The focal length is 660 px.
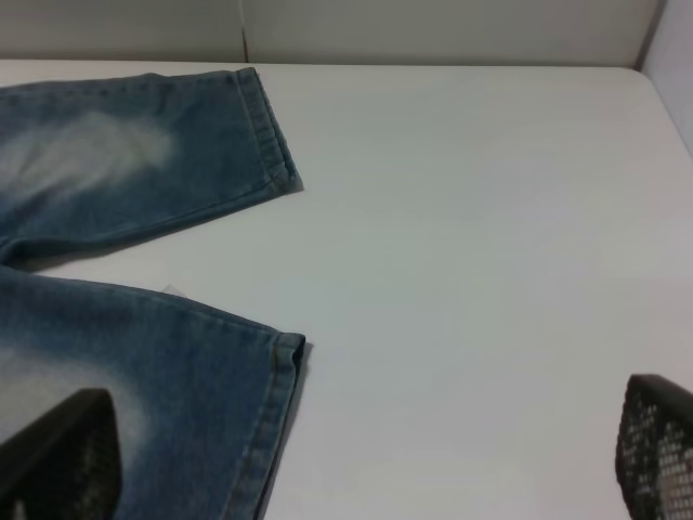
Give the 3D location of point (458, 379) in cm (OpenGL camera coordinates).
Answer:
(7.0, -7.6, -42.5)

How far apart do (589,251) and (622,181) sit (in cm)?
9.5

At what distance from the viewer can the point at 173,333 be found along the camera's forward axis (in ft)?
1.449

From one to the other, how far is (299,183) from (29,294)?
21.9 centimetres

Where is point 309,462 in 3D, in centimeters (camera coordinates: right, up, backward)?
(-2.3, -11.7, -38.6)

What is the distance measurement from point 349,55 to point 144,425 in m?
0.615

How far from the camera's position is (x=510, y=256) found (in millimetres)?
499

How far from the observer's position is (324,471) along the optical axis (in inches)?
15.02

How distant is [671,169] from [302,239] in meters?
0.326

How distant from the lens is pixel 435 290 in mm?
475

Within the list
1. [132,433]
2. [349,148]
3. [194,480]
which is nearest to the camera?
[132,433]

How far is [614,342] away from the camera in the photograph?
447mm

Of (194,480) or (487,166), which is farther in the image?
(487,166)

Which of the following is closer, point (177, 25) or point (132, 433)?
point (132, 433)

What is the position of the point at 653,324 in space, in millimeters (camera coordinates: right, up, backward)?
(209, -44, -458)

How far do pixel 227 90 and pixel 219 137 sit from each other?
71mm

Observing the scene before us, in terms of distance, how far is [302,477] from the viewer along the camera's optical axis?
0.379 m

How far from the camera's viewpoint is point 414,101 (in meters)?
0.635

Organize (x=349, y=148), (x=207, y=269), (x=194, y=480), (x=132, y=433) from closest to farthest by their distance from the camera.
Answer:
1. (x=132, y=433)
2. (x=194, y=480)
3. (x=207, y=269)
4. (x=349, y=148)

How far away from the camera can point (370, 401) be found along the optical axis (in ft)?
1.354

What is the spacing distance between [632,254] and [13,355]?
443 millimetres

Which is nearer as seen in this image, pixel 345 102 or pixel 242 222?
pixel 242 222

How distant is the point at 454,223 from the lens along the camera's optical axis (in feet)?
1.715
